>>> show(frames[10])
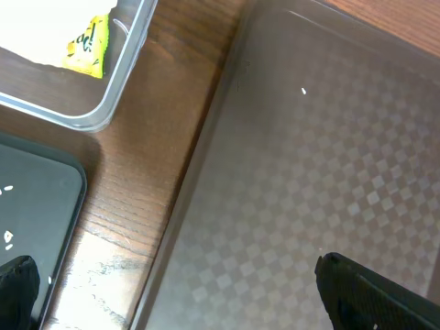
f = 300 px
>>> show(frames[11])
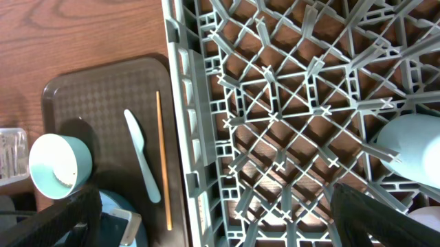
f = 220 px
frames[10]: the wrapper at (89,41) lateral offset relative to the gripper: left 7.2 cm
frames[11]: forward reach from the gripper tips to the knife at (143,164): 25.0 cm
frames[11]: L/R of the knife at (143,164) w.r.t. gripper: left
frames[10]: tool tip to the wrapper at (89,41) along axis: 19.1 cm
